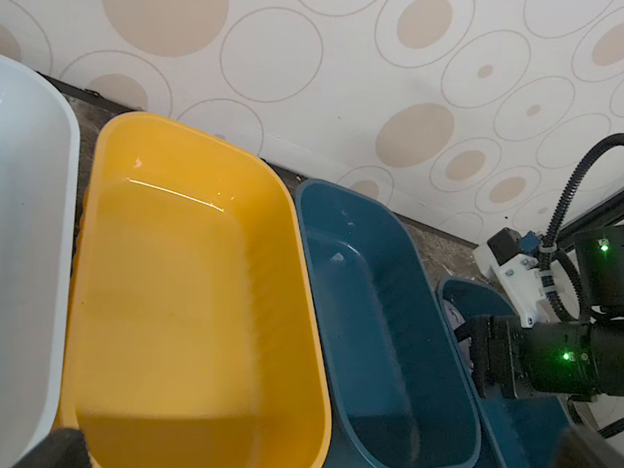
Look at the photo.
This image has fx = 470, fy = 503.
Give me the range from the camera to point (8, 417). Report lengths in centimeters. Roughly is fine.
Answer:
It's about 24 cm away.
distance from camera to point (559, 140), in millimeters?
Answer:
Roughly 648 mm from the viewpoint.
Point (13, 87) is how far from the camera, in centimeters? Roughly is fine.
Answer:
I'd say 30 cm.
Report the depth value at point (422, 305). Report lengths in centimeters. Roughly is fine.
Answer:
That's 47 cm.
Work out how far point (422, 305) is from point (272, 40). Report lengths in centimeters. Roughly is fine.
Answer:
Around 28 cm, point to point.
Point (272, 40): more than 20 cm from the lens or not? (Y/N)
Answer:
Y
